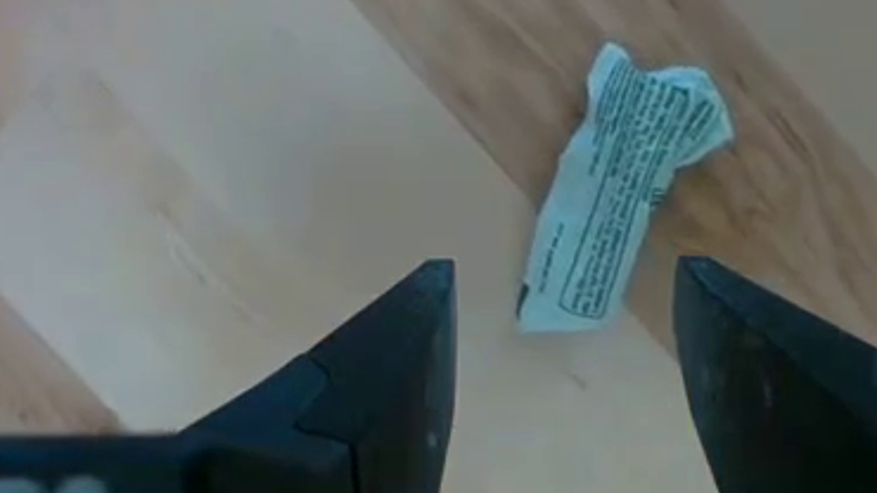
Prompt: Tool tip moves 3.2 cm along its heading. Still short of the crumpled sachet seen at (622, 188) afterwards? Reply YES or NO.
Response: NO.

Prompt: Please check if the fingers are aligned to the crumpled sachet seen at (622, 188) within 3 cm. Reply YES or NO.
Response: YES.

